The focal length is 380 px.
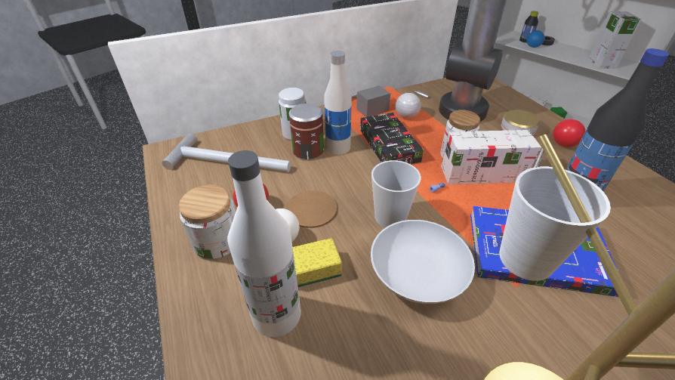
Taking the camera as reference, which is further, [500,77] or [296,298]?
[500,77]

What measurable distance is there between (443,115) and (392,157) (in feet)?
0.894

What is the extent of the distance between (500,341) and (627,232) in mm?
372

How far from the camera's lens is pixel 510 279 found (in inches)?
24.46

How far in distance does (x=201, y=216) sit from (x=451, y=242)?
0.421 meters

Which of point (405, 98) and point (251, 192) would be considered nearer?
point (251, 192)

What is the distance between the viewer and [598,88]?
5.248 feet

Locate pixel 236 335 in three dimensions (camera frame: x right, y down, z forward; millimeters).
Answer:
(-150, 216, 558)

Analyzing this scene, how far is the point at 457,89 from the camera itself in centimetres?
96.5

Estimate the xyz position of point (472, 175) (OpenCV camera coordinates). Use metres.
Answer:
(0.284, -0.030, 0.792)

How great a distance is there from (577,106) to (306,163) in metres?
1.452

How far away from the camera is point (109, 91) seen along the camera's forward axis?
2.500 meters

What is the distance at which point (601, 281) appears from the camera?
597 millimetres

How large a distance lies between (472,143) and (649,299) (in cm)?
50.7

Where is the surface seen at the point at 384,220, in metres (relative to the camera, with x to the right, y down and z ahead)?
(0.088, 0.058, 0.701)

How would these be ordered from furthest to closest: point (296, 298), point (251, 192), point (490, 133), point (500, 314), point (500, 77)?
point (500, 77)
point (490, 133)
point (500, 314)
point (296, 298)
point (251, 192)

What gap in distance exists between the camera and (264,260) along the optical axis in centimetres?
43.6

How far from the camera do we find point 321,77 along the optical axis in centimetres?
122.6

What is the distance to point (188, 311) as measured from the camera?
23.12 inches

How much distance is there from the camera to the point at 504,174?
793 mm

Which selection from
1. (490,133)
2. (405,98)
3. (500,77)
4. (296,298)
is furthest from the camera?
(500,77)

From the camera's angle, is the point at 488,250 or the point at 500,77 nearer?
the point at 488,250

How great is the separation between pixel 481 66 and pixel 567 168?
1.018 feet
